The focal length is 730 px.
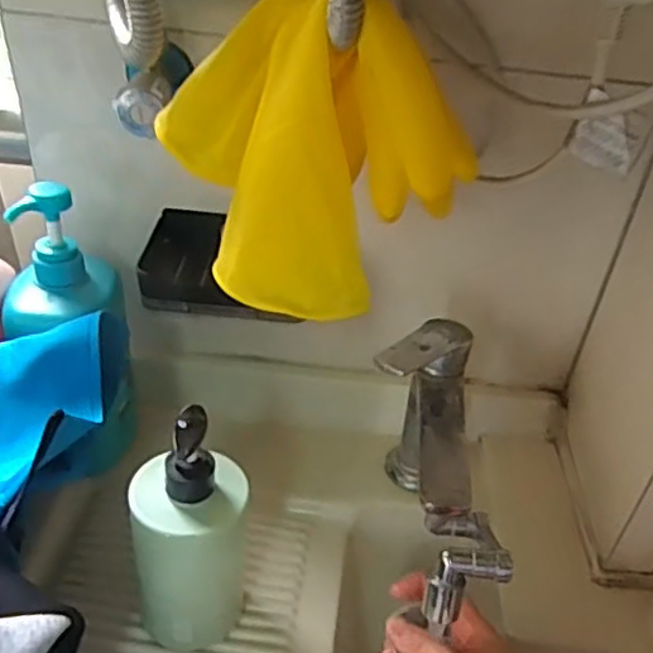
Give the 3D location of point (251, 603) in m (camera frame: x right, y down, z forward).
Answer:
(-0.057, 0.212, 0.546)

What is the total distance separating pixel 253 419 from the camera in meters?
0.696

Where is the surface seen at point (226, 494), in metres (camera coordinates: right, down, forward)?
(-0.063, 0.106, 0.453)

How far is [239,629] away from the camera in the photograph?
0.526 meters

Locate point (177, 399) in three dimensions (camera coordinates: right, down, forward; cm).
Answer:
(-13.9, 6.9, 68.5)

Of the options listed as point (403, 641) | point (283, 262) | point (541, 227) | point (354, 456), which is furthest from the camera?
point (354, 456)

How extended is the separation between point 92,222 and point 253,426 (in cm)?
22.9

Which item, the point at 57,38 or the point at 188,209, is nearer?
the point at 57,38

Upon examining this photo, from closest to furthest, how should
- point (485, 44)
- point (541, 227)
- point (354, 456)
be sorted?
point (485, 44) → point (541, 227) → point (354, 456)

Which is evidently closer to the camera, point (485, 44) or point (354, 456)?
point (485, 44)

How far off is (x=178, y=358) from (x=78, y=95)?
0.783ft

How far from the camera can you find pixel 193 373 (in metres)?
0.691

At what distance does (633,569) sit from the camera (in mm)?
550

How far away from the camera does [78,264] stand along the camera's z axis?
56.2cm

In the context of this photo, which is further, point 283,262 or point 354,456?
point 354,456

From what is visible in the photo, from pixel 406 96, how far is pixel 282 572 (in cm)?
38.4

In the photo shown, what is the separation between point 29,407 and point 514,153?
0.386 meters

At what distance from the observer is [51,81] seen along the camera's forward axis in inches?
22.24

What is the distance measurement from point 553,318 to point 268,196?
341 mm

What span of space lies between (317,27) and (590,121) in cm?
19.4

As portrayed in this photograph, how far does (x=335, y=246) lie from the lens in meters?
0.398

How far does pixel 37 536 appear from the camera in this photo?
22.22 inches

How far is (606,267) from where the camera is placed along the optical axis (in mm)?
604
